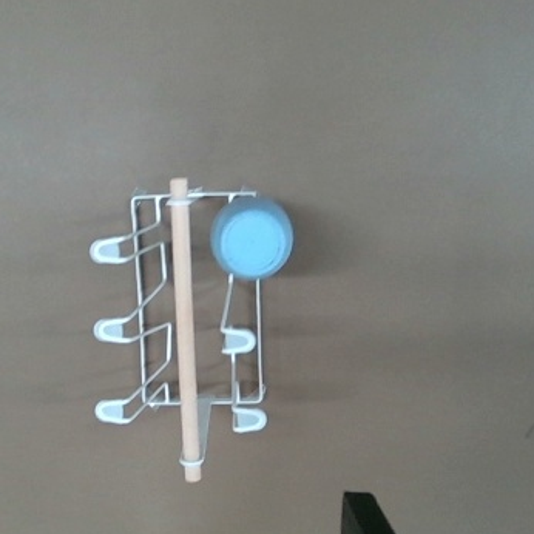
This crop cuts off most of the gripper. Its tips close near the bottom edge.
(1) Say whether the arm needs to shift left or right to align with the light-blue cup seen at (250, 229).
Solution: Right, no doubt.
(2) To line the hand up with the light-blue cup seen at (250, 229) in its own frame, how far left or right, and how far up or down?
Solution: Shift 4.8 cm right and 9.2 cm up.
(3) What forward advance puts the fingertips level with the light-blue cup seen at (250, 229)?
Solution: 32.0 cm from the fingertips.
